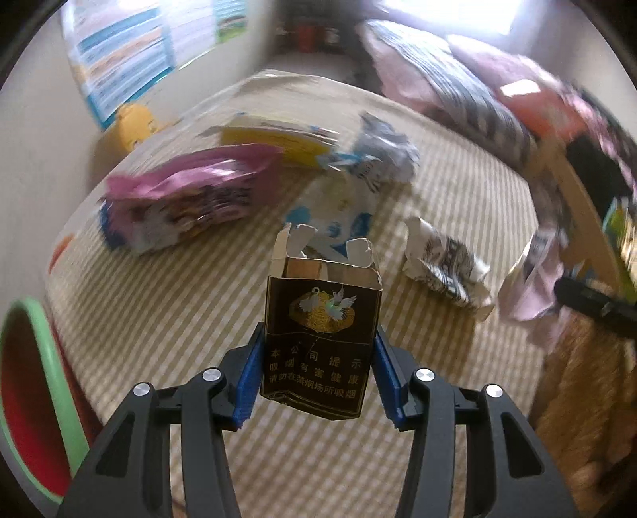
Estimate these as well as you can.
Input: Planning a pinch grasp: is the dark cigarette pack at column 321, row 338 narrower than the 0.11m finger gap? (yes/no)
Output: yes
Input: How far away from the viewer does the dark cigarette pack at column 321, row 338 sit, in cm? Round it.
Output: 10cm
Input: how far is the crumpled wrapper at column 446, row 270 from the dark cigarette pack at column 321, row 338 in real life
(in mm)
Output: 128mm
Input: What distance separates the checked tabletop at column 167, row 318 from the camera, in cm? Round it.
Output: 16cm
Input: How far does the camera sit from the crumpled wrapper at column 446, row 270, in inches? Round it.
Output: 7in
